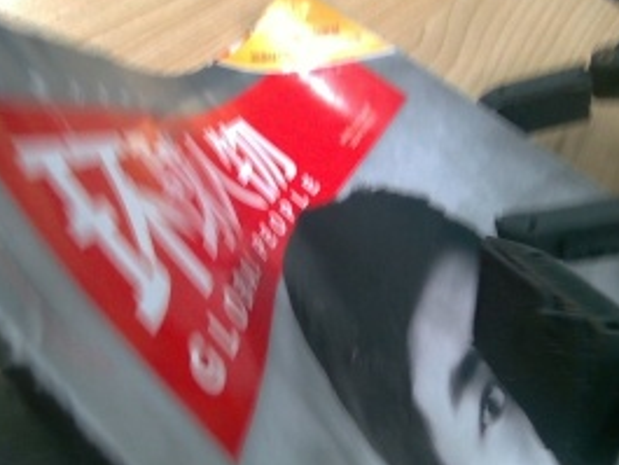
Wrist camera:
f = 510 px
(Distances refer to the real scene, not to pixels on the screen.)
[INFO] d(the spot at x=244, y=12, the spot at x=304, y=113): 6.2 centimetres
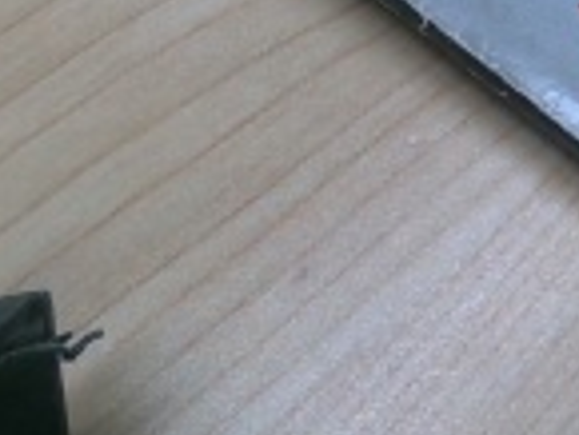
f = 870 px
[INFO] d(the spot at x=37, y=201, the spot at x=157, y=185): 1.6 centimetres
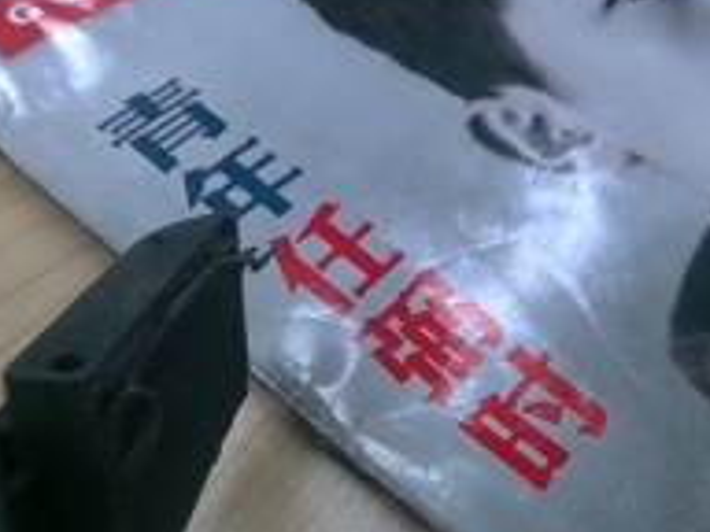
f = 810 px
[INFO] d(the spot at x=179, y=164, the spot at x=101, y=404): 8.0 centimetres
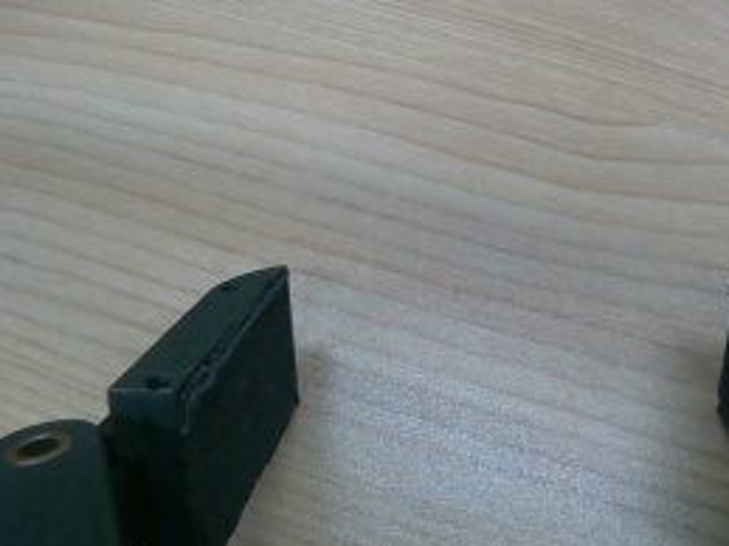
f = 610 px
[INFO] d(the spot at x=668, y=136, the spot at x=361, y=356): 8.0 centimetres
